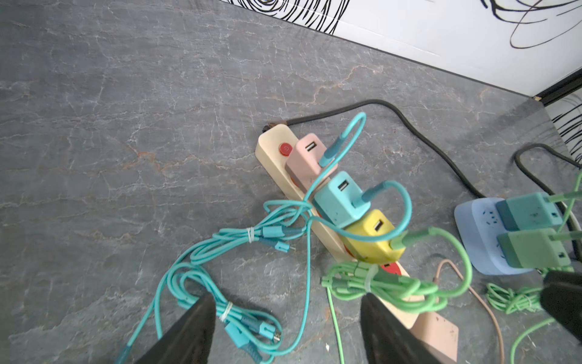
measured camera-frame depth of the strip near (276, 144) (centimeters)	24.0
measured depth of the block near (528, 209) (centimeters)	26.5
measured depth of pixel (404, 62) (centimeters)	42.7
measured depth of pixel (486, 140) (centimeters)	40.6
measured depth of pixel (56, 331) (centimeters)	16.0
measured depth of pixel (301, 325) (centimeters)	18.7
